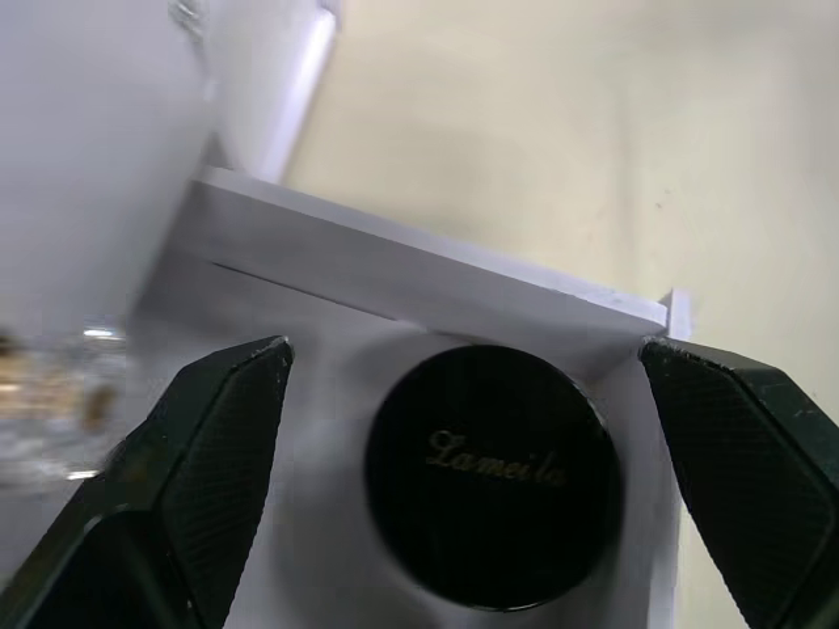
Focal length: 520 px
Can I get the width of the black compacts at pixel (492, 492)?
1.7 inches

